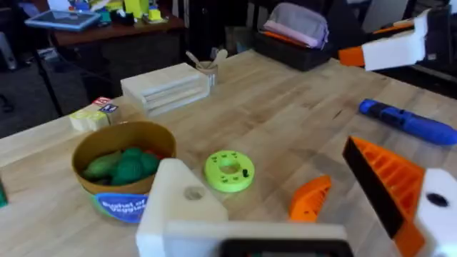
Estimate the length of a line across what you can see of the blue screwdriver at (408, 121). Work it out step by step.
Real span ≈ 4.9 cm
Opposite edges: (405, 132), (412, 112)
Span in the image = sqrt((412 - 405)^2 + (132 - 112)^2) = 21 px
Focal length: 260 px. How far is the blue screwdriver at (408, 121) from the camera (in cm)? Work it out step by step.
Distance = focal length * real span / span in the image = 260 * 4.9 / 21 = 60.7 cm
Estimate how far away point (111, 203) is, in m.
0.336
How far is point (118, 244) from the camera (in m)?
0.359
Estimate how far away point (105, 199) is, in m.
0.329
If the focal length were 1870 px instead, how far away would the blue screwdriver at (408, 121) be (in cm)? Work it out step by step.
Distance = focal length * real span / span in the image = 1870 * 4.9 / 21 = 436.3 cm
